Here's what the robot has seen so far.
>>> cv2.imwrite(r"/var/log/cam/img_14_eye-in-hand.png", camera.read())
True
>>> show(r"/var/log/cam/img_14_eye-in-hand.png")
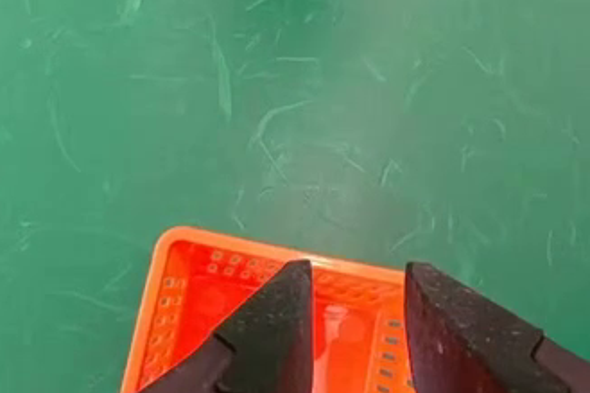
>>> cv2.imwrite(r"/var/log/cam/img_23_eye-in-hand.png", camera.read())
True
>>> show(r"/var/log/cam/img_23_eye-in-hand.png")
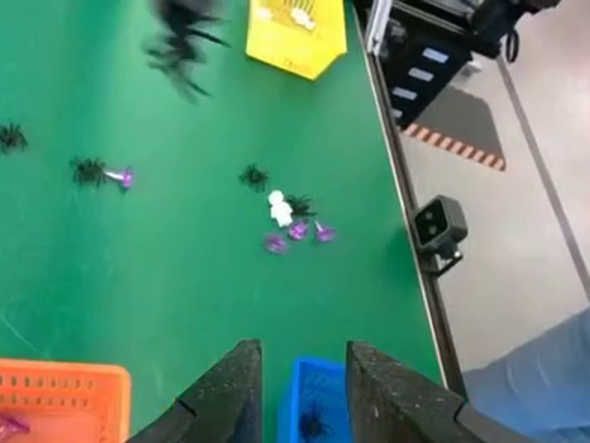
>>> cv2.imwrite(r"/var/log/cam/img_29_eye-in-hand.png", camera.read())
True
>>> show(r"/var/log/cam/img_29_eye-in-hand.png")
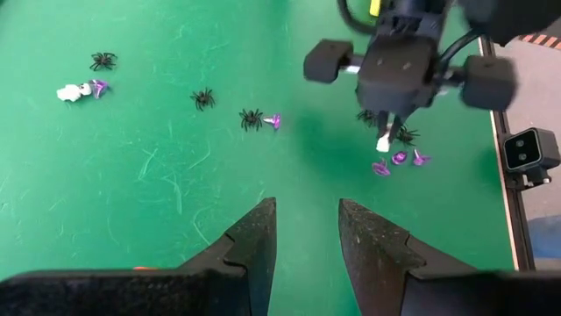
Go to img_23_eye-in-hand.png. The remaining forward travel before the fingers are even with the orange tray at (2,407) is 15.0 cm.
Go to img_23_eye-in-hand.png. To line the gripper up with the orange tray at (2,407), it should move 16.7 cm to the left and 11.9 cm down.
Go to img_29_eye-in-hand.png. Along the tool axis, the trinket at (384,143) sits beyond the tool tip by 22.9 cm.
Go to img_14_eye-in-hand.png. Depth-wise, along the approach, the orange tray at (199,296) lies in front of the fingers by 12.0 cm.
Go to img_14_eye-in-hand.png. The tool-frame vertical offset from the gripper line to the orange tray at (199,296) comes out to 7.4 cm down.
